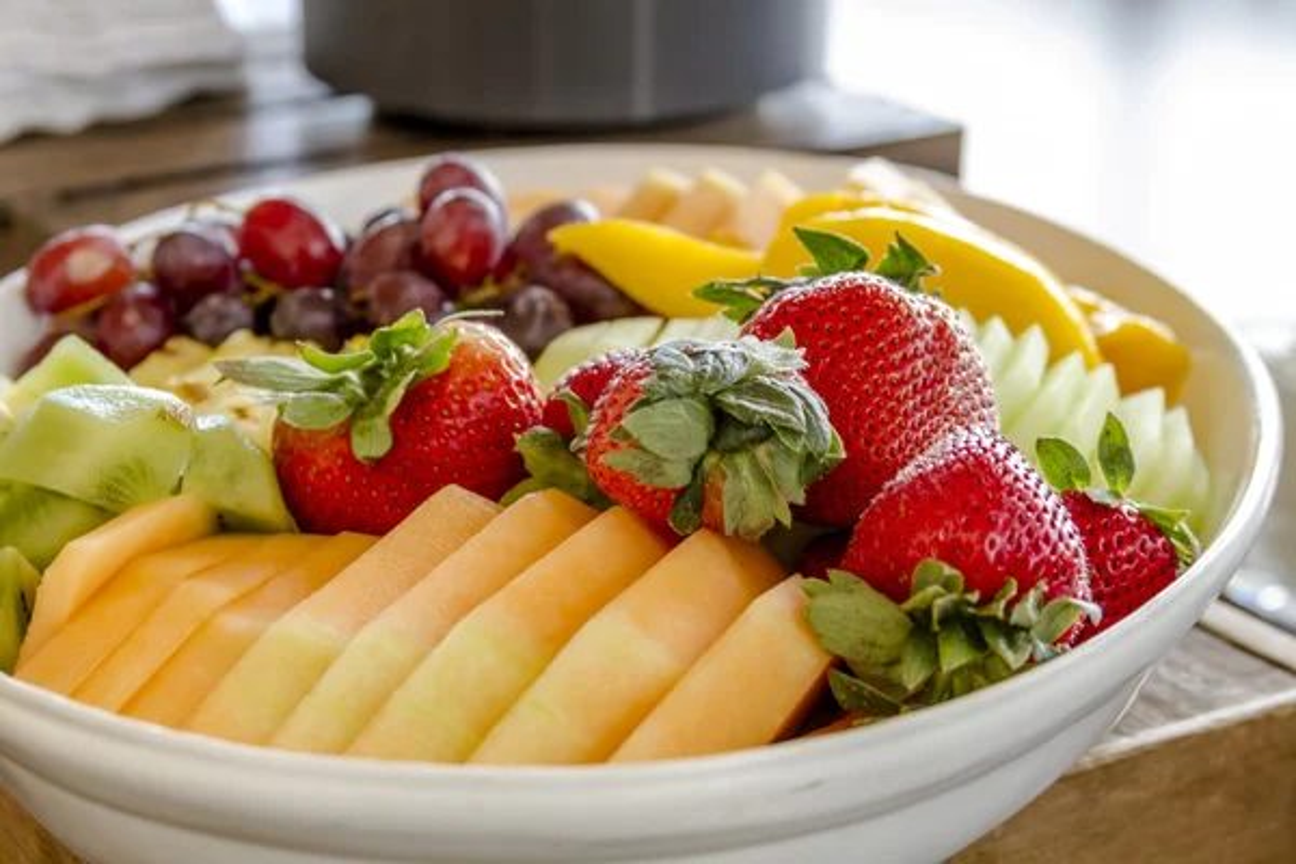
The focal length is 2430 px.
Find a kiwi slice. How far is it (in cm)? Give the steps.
Pixel: (236, 478)
Edge pixels: (197, 422), (277, 532)
Apparent size = sqrt((277 - 197)^2 + (532 - 422)^2) = 136 px
Real size ≈ 2.4 cm
Distance = focal length * real size / apparent size = 2430 * 2.4 / 136 = 42.9 cm
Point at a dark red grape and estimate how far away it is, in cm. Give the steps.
Pixel: (584, 290)
Edge pixels: (538, 266), (644, 314)
Apparent size = sqrt((644 - 538)^2 + (314 - 266)^2) = 116 px
Real size ≈ 2.6 cm
Distance = focal length * real size / apparent size = 2430 * 2.6 / 116 = 54.5 cm
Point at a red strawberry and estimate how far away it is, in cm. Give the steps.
Pixel: (396, 420)
Edge pixels: (275, 450), (538, 389)
Apparent size = sqrt((538 - 275)^2 + (450 - 389)^2) = 270 px
Real size ≈ 4.7 cm
Distance = focal length * real size / apparent size = 2430 * 4.7 / 270 = 42.3 cm
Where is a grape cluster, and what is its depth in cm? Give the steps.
Pixel: (325, 271)
Edge pixels: (27, 292), (631, 301)
Apparent size = sqrt((631 - 27)^2 + (301 - 292)^2) = 604 px
Real size ≈ 13.7 cm
Distance = focal length * real size / apparent size = 2430 * 13.7 / 604 = 55.1 cm
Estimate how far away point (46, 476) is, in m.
0.425
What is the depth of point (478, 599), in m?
0.391
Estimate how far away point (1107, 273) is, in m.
0.567
